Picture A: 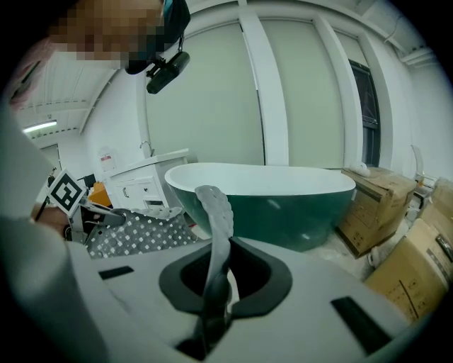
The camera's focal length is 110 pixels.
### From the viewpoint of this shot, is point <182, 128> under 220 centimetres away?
Yes

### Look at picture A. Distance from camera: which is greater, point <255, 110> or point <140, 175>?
Point <255, 110>

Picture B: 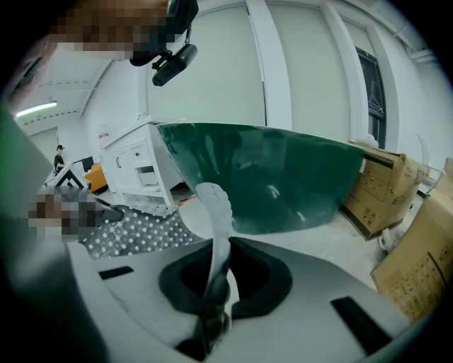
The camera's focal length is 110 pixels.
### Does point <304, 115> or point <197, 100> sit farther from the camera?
Point <197, 100>

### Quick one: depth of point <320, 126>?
85.2 centimetres

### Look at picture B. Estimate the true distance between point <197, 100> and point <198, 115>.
19.1 centimetres

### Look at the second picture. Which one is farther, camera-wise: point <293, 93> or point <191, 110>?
Point <191, 110>

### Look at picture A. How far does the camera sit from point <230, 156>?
123.1 centimetres

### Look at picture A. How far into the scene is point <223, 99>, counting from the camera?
101.6 centimetres

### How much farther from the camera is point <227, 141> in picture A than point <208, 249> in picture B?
110.1 centimetres

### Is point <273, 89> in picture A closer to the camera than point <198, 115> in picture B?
Yes

